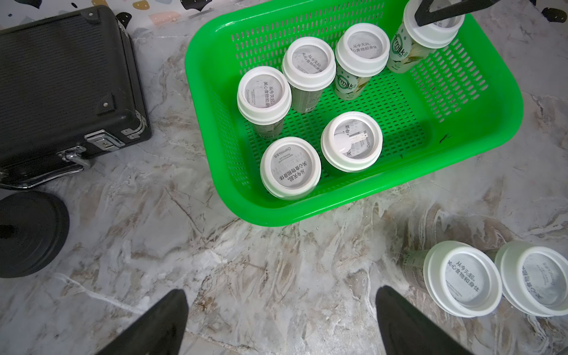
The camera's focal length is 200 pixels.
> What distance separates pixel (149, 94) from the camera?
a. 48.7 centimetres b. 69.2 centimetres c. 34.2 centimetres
c
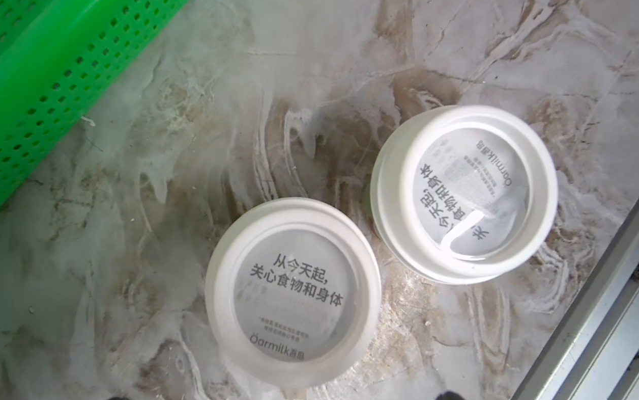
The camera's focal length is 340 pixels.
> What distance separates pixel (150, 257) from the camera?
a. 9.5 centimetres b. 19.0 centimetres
b
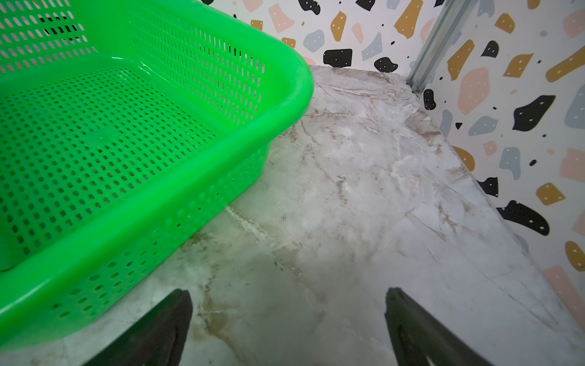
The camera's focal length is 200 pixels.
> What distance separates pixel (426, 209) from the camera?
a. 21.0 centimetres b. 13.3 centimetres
a
